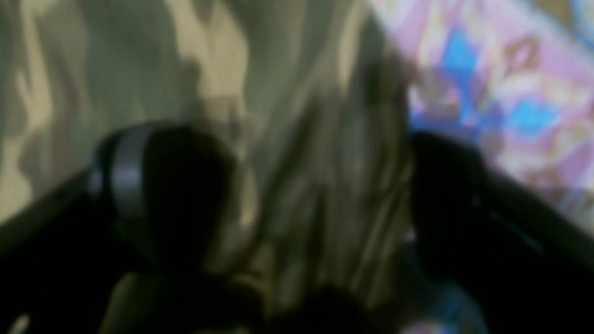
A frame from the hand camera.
Depth reading at the T-shirt @ (33, 57)?
(1) 6.8 cm (2) 10.5 cm

(2)

Kindly provide the distance between point (72, 20) and the T-shirt @ (33, 57).
(1) 1.6 cm (2) 2.9 cm

(1)

From this vantage point, how far off is point (316, 102)?
(1) 20.0 cm (2) 10.0 cm (3) 5.0 cm (4) 2.5 cm

(2)

At what distance from the camera does point (319, 13) appear?
(1) 10.5 cm (2) 20.9 cm

(1)

Is it the case that point (72, 20) lies farther from the camera than point (148, 260)?
(1) Yes (2) No

(1)

Quick one: depth of point (284, 208)?
(1) 19.9 cm (2) 40.5 cm (3) 9.8 cm

(3)

Check: point (349, 91) nearer than 23 cm to camera?
(1) No (2) Yes

(2)

